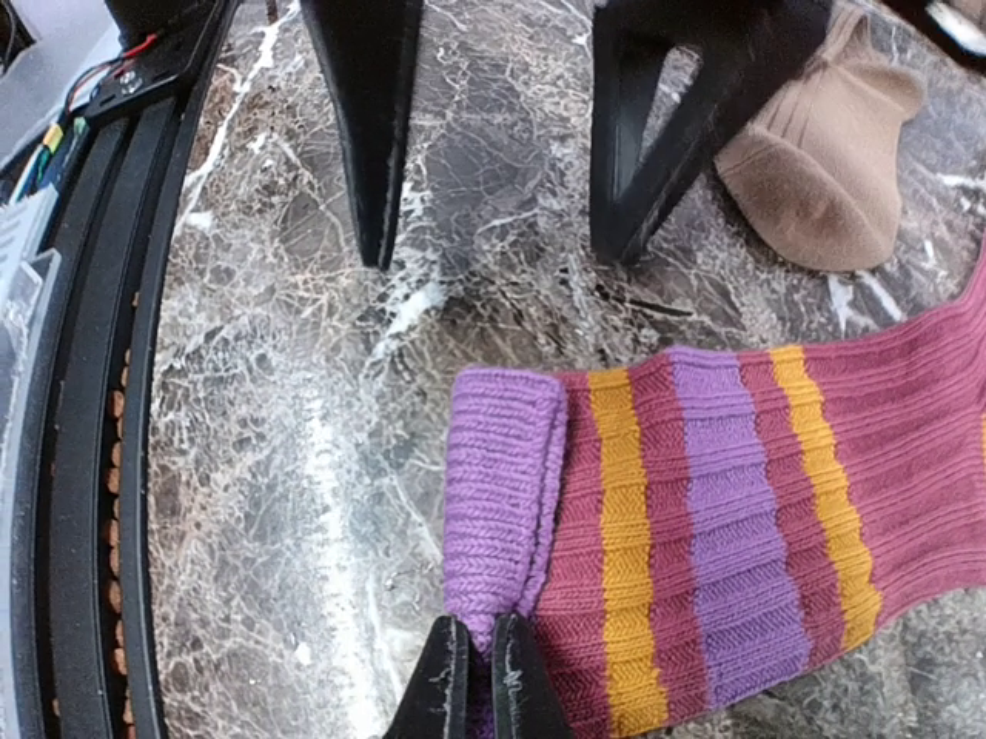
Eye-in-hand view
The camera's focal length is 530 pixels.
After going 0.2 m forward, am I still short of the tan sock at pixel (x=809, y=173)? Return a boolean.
false
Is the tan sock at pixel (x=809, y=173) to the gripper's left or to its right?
right
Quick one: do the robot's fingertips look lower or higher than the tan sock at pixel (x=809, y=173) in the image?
lower
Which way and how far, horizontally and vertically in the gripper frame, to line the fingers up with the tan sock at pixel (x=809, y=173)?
right by 0.096 m, up by 0.085 m
